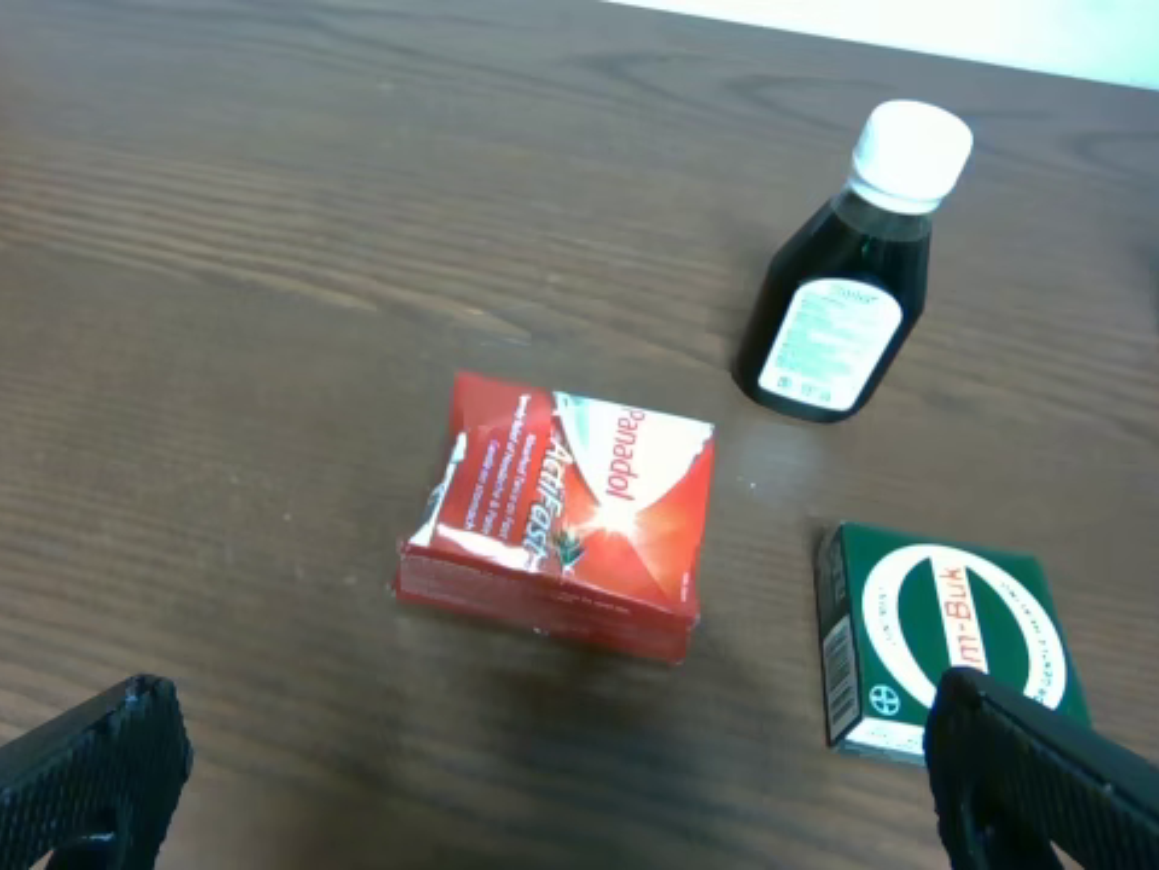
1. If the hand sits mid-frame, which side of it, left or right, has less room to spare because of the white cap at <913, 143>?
Right.
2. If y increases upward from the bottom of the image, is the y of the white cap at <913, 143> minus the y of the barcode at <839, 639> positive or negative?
Positive.
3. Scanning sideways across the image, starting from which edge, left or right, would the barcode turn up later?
Left.
